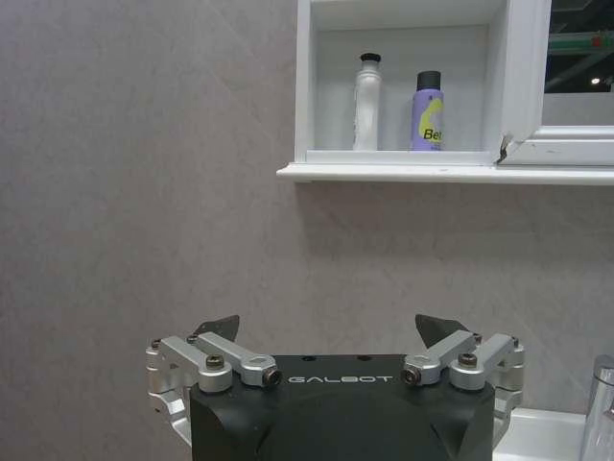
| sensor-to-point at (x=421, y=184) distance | 60.7cm |
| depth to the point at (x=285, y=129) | 63.7cm |
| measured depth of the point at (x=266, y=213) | 65.3cm |
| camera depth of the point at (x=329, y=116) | 62.0cm |
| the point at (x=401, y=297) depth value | 62.9cm |
